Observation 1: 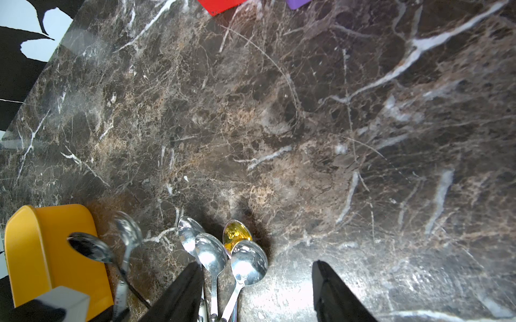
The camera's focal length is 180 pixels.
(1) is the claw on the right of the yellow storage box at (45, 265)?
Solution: Yes.
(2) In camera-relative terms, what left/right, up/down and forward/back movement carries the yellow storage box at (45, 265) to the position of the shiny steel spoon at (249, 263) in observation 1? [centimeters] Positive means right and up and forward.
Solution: (26.7, 4.1, -7.5)
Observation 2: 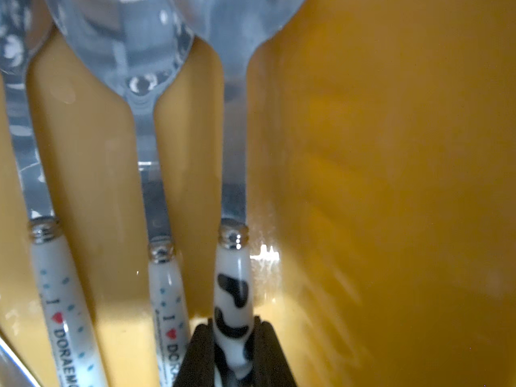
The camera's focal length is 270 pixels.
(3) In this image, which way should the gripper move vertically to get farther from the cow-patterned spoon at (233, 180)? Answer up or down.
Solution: down
